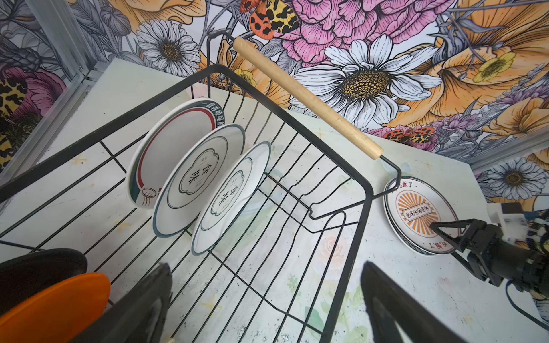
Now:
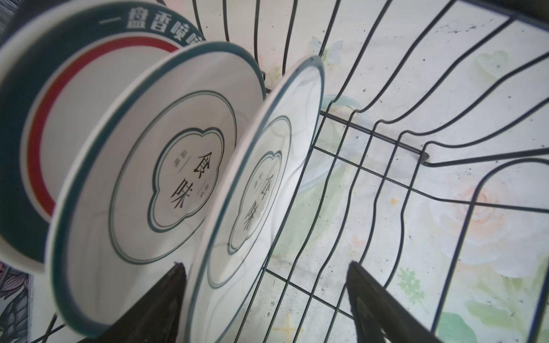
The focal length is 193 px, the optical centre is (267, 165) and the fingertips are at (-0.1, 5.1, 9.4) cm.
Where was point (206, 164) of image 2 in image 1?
[207, 169]
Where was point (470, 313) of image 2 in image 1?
[323, 310]
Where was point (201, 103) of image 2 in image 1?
[220, 141]
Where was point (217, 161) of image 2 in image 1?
[211, 171]
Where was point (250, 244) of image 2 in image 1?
[217, 220]
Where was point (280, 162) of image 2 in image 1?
[242, 182]
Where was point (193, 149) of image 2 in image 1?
[208, 158]
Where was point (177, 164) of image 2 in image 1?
[202, 161]
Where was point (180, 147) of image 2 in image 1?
[206, 154]
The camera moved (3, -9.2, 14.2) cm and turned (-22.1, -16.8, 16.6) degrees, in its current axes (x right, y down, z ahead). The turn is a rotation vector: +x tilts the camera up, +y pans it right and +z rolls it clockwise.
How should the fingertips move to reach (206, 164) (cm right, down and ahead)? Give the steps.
Same point in image 1: (207, 169)
Lens distortion: small
Corrected for the turn = (207, 169) rotated by (22.1, 16.8, -16.6) degrees = (256, 103)
Disparity in y = 103 - 164 = -61 px
Pixels from centre = 103 - 165 = -62 px
Depth = (focal length * move down - pixels from centre * move ahead) / disparity = (193 * (-9.2) - (-62) * 14.2) / (-61) = (-1775.6 - (-880.4)) / (-61) = -895.2 / (-61) = 14.7 cm
Right of the camera = (x - centre x) * depth / focal length = (206 - 267) * 14.7 / 193 = -4.6 cm
Down from the camera = (y - centre y) * depth / focal length = (164 - 165) * 14.7 / 193 = -0.1 cm
From the fingertips = (right, down, depth) - fingertips = (-4.6, -0.1, 14.7) - (-0.1, 5.1, 9.4) = (-4.5, -5.2, 5.3) cm
Between the fingers? no
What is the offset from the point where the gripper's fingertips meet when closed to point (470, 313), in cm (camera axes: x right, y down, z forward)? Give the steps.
Same point in image 1: (323, 310)
Lens distortion: small
Corrected for the turn = (323, 310) rotated by (22.1, 16.8, -16.6) degrees = (405, 202)
Disparity in y = 202 - 313 = -111 px
Pixels from centre = 202 - 165 = 37 px
Depth = (focal length * move down - pixels from centre * move ahead) / disparity = (193 * (-9.2) - 37 * 14.2) / (-111) = (-1775.6 - 525.4) / (-111) = -2301 / (-111) = 20.7 cm
Right of the camera ~ 21.8 cm
Down from the camera ~ 14.9 cm
From the fingertips = (right, down, depth) - fingertips = (21.8, 14.9, 20.7) - (-0.1, 5.1, 9.4) = (21.9, 9.8, 11.3) cm
Between the fingers? no
